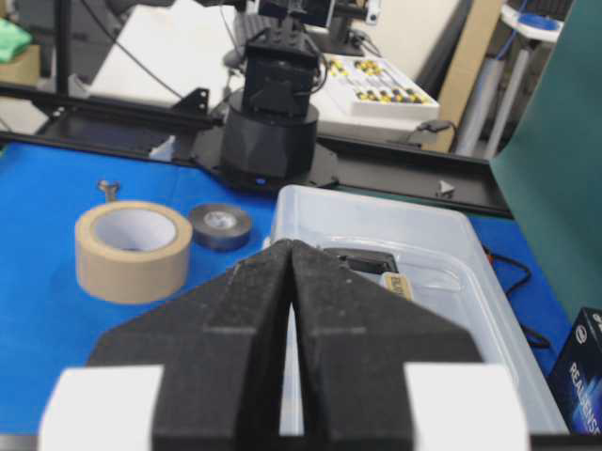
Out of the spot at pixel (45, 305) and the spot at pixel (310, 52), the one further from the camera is the spot at pixel (310, 52).
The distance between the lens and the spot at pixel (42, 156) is 30 in.
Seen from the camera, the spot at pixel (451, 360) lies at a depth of 3 in.
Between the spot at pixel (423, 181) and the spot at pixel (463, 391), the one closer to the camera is the spot at pixel (463, 391).
